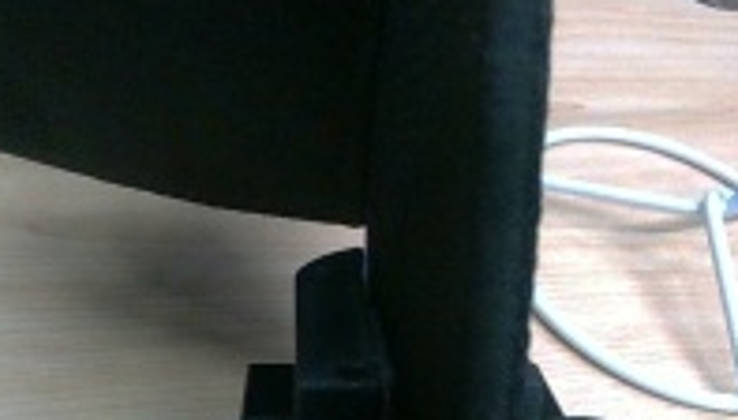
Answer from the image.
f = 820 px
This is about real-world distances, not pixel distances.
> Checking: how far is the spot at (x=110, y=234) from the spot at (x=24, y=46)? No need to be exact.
5 inches
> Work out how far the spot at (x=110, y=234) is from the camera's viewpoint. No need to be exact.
10 inches
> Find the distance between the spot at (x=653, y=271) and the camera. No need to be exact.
12 inches
